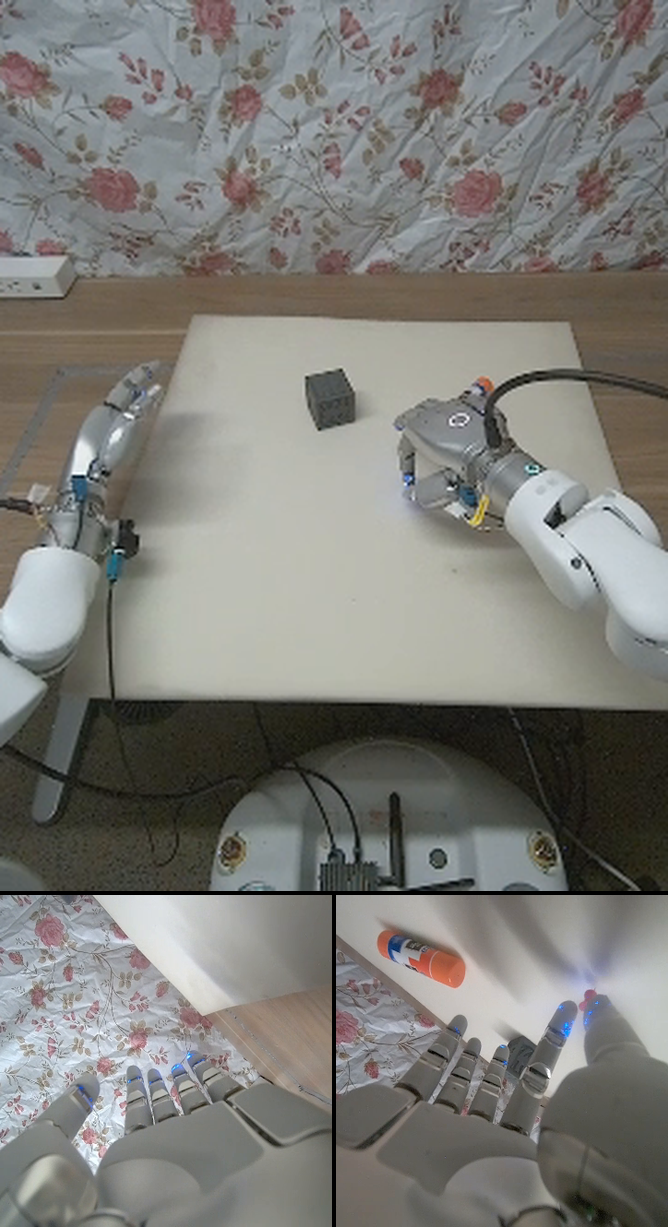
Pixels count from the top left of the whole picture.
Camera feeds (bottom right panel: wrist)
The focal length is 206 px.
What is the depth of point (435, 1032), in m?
0.616
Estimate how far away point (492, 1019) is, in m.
0.299
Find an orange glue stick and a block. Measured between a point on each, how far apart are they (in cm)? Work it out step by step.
Orange glue stick: at (422, 958), depth: about 20.4 cm
Block: at (519, 1052), depth: about 28.8 cm
Gap in the image plane: about 13.2 cm
Depth gap = 28.8 - 20.4 = 8.4 cm
Distance = sqrt(gap in the image plane^2 + depth gap^2) = sqrt(13.2^2 + 8.4^2) = 15.6 cm
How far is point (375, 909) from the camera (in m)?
0.215
